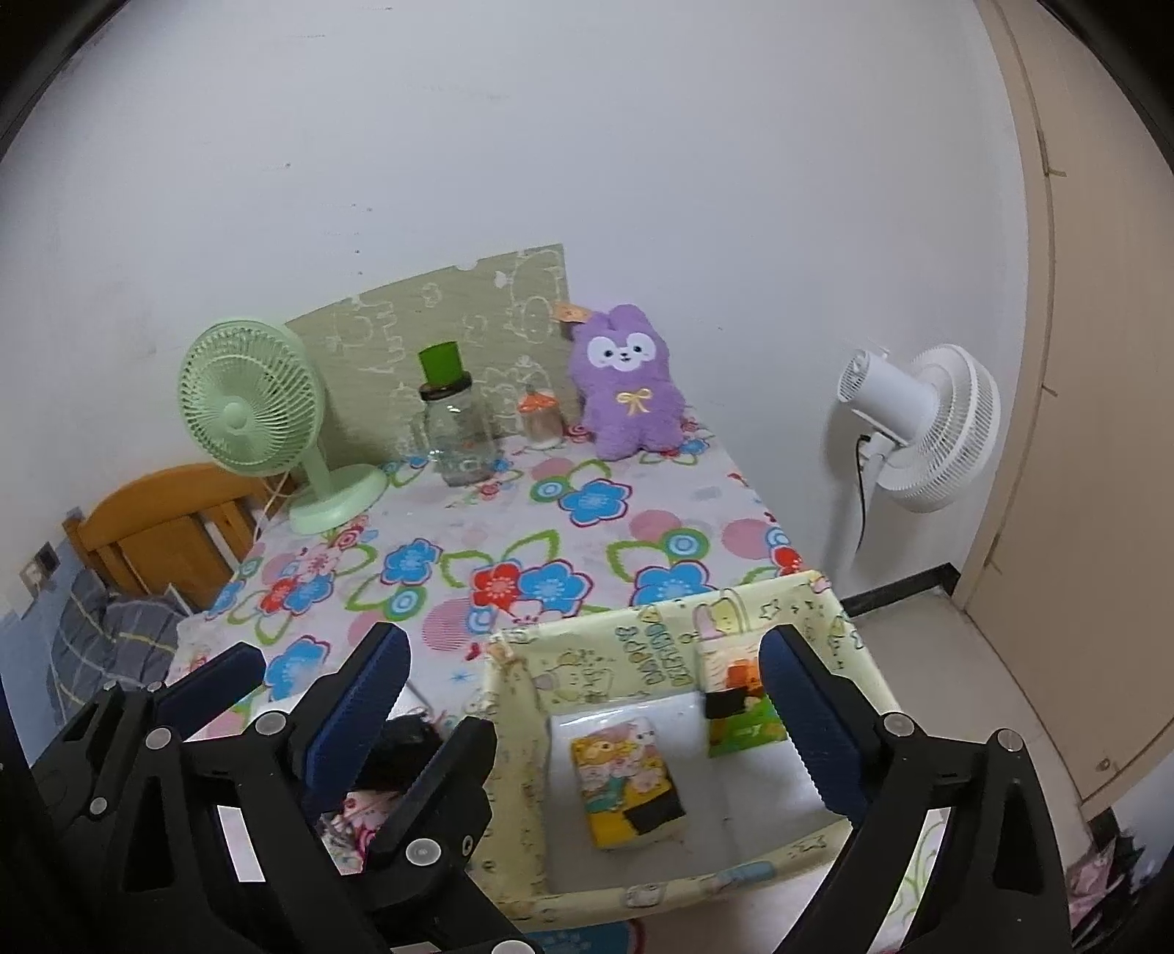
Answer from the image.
Operator: If a vertical line swept across the image from left to right, which would it hit last: the purple plush bunny or the white fan?
Robot: the white fan
Operator: Looking from the camera, should the label 'the white fan is on the right of the purple plush bunny' be rejected?
Robot: no
